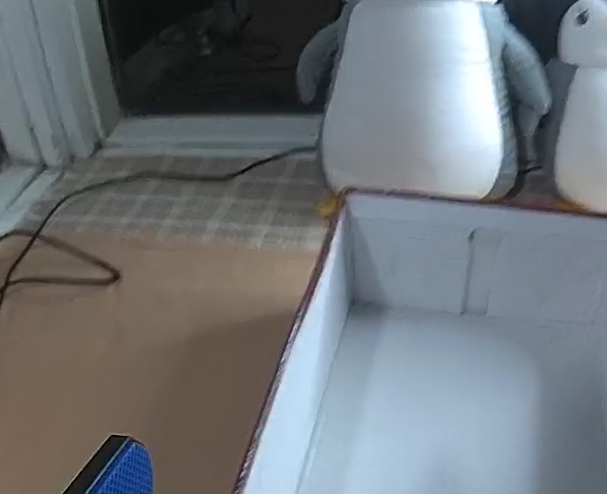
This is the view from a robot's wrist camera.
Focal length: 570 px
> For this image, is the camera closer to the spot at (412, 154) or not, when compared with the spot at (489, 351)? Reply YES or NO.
NO
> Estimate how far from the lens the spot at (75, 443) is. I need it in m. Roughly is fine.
Approximately 0.35 metres
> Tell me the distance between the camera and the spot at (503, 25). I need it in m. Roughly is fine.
Approximately 0.43 metres
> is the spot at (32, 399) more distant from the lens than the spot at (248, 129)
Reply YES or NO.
NO
